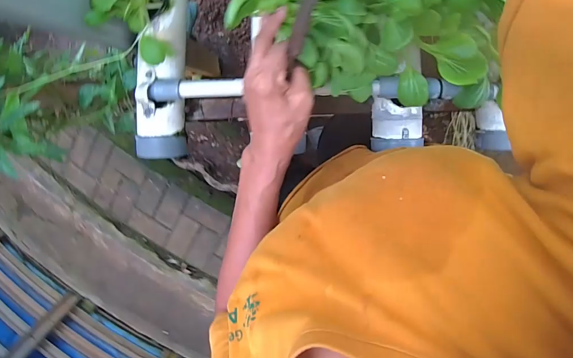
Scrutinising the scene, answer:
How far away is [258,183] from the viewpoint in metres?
0.36

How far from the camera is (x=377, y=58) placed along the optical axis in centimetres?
38.0

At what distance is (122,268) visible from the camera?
1.56 metres

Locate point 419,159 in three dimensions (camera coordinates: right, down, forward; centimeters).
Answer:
(10.1, -1.3, 25.2)

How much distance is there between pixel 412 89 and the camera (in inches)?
15.81

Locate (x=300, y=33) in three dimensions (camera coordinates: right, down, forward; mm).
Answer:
(12, -136, 306)

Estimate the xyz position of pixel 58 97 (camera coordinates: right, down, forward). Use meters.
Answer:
(-0.341, -0.109, 0.425)

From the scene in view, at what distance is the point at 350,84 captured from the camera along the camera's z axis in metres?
0.41

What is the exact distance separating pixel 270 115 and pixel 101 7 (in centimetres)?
25.2

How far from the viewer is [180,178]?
1.54 metres

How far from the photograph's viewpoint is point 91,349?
1331 millimetres

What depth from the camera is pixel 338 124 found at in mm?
716

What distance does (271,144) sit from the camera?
13.91 inches
